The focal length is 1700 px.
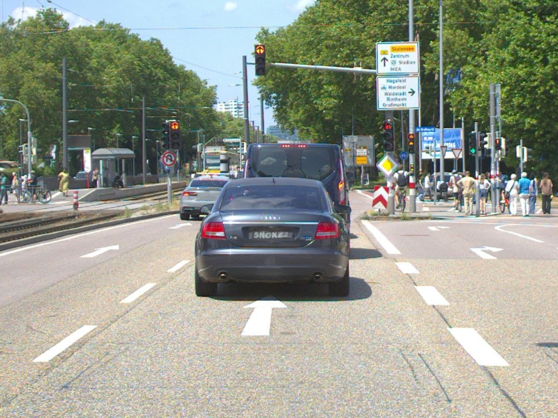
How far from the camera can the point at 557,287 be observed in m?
22.2

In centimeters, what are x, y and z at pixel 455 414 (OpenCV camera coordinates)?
(111, 128, 1066)

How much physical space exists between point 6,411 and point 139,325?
5.84 metres

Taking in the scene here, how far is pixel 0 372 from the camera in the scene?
12797mm

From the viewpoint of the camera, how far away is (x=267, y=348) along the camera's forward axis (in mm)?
14534

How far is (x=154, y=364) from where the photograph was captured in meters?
13.4

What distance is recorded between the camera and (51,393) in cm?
1161

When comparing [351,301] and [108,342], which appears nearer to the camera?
[108,342]

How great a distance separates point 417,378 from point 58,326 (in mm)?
5044

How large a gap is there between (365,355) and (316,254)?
5.32 meters

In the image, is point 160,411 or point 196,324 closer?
point 160,411

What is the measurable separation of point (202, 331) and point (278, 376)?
3.49 meters

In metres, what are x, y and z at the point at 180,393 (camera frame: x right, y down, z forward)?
(-0.67, 1.25, 11.61)

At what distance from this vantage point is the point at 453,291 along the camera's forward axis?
21.4 meters

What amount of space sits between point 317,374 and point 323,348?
1.67 meters

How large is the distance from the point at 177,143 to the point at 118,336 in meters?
52.3

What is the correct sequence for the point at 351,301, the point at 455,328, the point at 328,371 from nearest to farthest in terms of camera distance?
the point at 328,371 → the point at 455,328 → the point at 351,301

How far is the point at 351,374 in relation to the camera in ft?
42.2

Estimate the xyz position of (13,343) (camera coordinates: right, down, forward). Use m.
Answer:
(-2.31, 1.17, 14.87)

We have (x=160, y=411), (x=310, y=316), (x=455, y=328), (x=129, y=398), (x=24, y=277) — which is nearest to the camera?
(x=160, y=411)

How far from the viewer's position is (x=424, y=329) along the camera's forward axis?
16346 millimetres

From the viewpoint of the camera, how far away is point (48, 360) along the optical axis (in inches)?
533

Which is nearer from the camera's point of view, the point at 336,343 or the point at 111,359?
the point at 111,359
